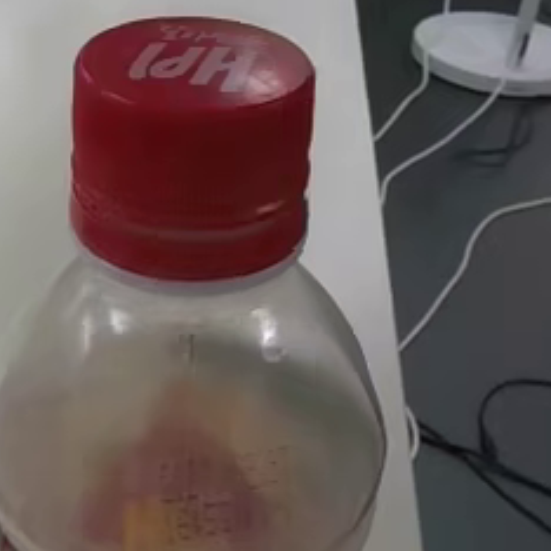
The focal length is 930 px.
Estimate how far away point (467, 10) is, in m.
2.821
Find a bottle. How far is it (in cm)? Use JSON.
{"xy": [180, 483], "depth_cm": 12.7}
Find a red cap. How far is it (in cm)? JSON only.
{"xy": [180, 149], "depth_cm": 10.5}
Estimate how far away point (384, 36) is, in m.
2.638
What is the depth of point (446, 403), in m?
1.468
